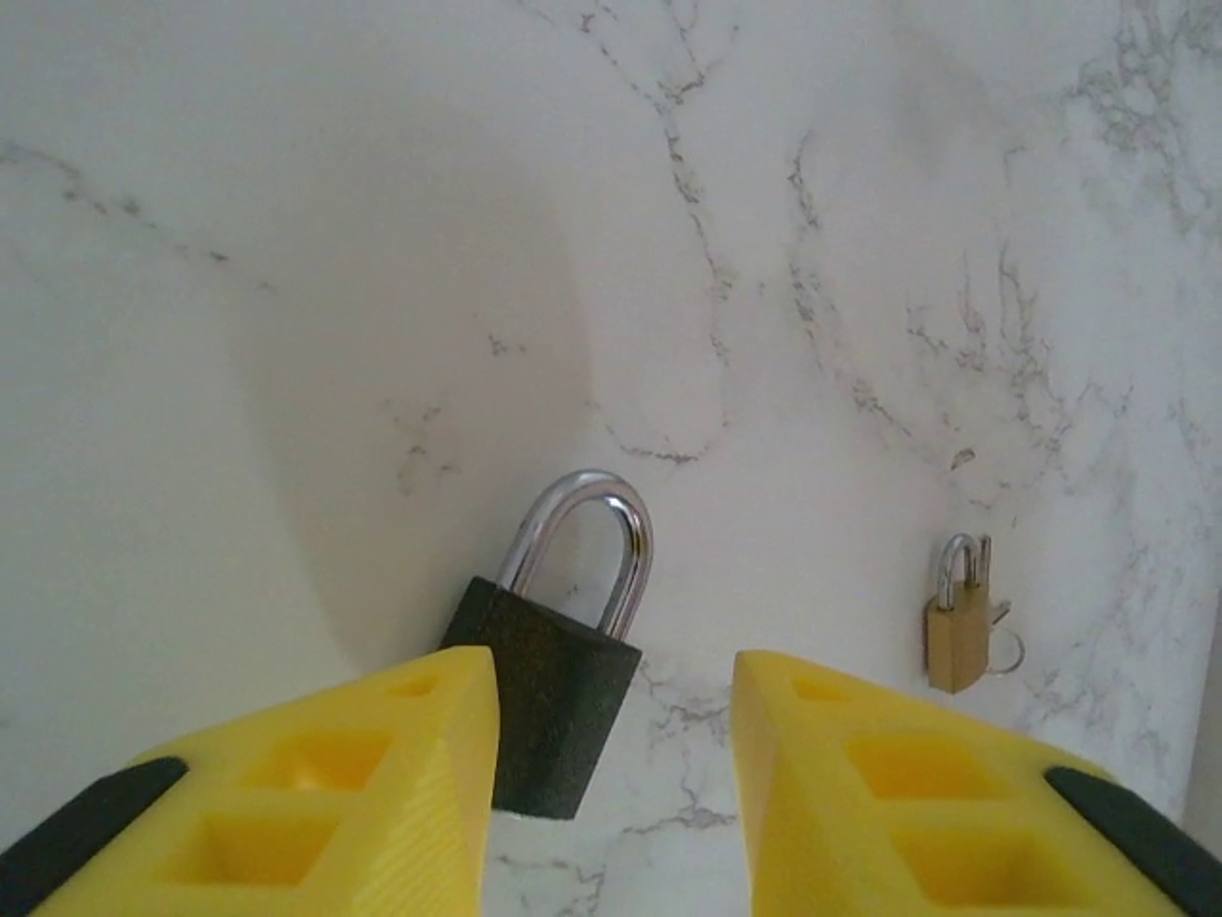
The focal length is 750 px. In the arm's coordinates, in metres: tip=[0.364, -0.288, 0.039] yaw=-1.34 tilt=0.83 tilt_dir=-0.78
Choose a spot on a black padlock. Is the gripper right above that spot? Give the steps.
Black padlock: pixel (550, 696)
Going straight down, the gripper lands at: (551, 658)
Error right in the image ≈ 0.000 m
Error up in the image ≈ -0.006 m
Image right, in the arm's axes = (cos(yaw), sin(yaw)) = (cos(-1.34), sin(-1.34)) = (0.229, -0.973)
Image up, in the arm's axes = (-sin(yaw), cos(yaw)) = (0.973, 0.229)
Move = error right × image right + error up × image up = 0.000 × (0.229, -0.973) + (-0.006) × (0.973, 0.229) = (-0.006, -0.001) m
Goal = tip + move = (0.364, -0.288) + (-0.006, -0.001) = (0.358, -0.289) m
Distance to move = √((-0.006)² + (-0.001)²) = 0.006 m
Lined up (within 0.02 m)? 0.006 < 0.02, so yes
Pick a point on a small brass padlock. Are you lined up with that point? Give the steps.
Small brass padlock: pixel (959, 640)
Going straight down, the gripper lands at: (551, 658)
Error right in the image ≈ 0.144 m
Error up in the image ≈ -0.034 m, ignoring height (the point only appears above the landing spot because of the viewpoint)
Image right, in the arm's axes = (cos(yaw), sin(yaw)) = (cos(-1.34), sin(-1.34)) = (0.229, -0.973)
Image up, in the arm's axes = (-sin(yaw), cos(yaw)) = (0.973, 0.229)
Move = error right × image right + error up × image up = 0.144 × (0.229, -0.973) + (-0.034) × (0.973, 0.229) = (0.000, -0.148) m
Goal = tip + move = (0.364, -0.288) + (0.000, -0.148) = (0.364, -0.436) m
Distance to move = √(0.000² + (-0.148)²) = 0.148 m
Lined up (within 0.02 m)? 0.148 ≥ 0.02, so no
